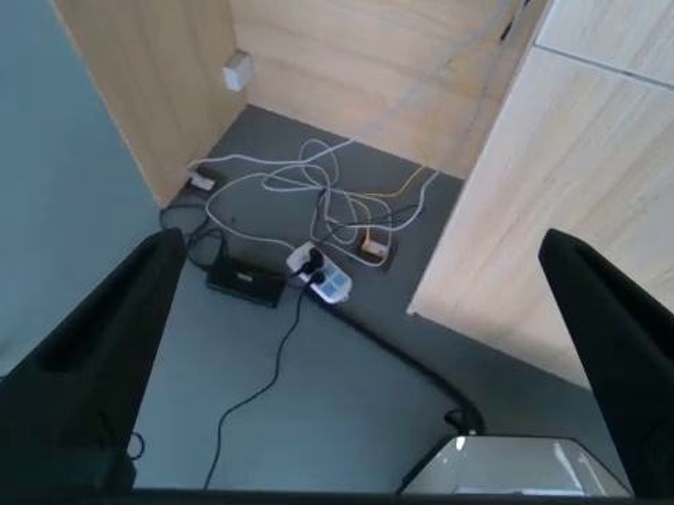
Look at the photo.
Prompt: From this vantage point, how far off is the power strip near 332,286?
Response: around 111.9 centimeters

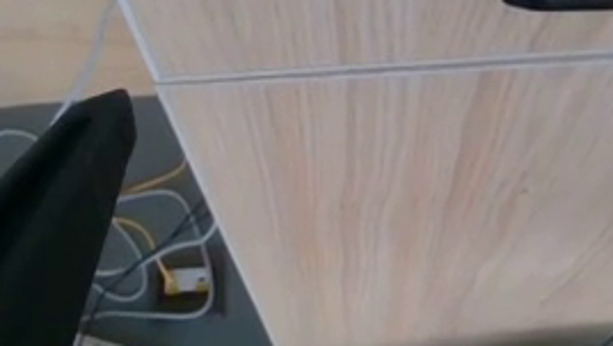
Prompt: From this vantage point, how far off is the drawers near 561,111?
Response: around 40.8 centimeters

